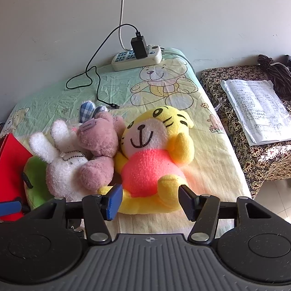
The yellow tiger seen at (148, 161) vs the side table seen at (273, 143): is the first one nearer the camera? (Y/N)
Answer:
Y.
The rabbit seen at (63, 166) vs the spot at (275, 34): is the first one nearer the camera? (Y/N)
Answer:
Y.
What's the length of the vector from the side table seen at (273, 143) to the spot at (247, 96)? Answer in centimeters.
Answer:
Just about 18.7 centimeters.
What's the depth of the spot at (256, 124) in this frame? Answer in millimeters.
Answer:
423 millimeters, roughly.
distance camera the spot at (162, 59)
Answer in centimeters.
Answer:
51.7 centimeters.
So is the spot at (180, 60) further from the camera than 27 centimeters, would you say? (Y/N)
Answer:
Y.
